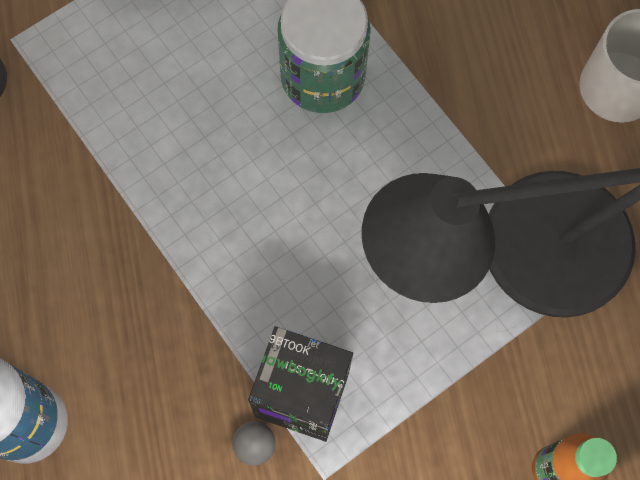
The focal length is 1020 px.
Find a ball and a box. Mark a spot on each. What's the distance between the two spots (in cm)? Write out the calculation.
Ball: at (254, 443), depth ≈ 92.4 cm
Box: at (300, 383), depth ≈ 85.3 cm
Gap in the image plane ≈ 7.7 cm
Depth gap = 92.4 - 85.3 = 7.1 cm
Distance = √(gap in the image plane² + depth gap²) = √(7.7² + 7.1²) = 10.5 cm
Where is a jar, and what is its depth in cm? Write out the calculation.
Position in the image: (323, 52)
Edges: (279, 56), (367, 56)
Size in pixels = 367 - 279 = 88 px
True size ≈ 8.4 cm
Distance = focal length × true size / size in pixels = 1020 × 8.4 / 88 = 97.4 cm
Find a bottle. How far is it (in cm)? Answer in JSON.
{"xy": [575, 459], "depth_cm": 83.6}
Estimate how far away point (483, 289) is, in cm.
100.7
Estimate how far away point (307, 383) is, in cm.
85.3
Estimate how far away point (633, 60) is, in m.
1.076
